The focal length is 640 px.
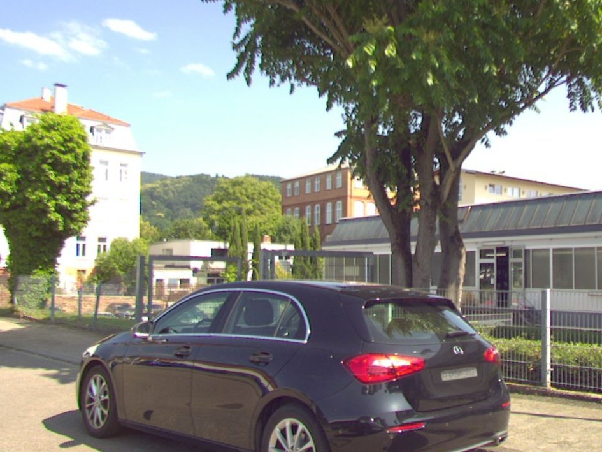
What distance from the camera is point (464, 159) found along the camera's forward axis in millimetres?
10592

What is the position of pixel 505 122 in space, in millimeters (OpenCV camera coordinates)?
(3152, -1568, 9475)

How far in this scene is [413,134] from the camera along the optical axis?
1062cm

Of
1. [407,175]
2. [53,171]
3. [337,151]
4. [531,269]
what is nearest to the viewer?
[407,175]

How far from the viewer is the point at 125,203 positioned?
6853 cm

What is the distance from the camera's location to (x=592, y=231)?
28.4m

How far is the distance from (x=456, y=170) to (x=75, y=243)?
13.2 meters

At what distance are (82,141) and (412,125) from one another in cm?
1276

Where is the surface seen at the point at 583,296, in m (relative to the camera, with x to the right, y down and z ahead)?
(13.23, 3.20, 28.01)

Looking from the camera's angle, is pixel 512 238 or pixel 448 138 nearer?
pixel 448 138

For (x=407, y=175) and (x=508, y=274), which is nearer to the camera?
(x=407, y=175)

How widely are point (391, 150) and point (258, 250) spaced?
60.5 m

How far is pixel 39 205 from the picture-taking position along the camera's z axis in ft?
62.2

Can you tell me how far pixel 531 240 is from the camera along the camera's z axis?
100 feet

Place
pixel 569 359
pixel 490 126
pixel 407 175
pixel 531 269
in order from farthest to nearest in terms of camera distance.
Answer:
pixel 531 269 → pixel 407 175 → pixel 490 126 → pixel 569 359

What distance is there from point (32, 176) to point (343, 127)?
10.6 metres

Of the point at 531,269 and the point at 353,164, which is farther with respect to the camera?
the point at 531,269

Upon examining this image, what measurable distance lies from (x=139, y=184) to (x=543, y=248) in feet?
161

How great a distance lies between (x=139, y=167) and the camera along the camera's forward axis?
6972cm

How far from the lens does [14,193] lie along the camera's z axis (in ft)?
62.4

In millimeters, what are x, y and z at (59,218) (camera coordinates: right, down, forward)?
(-6603, -174, 19269)

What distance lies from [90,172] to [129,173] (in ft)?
165

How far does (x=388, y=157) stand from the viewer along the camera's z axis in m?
11.4
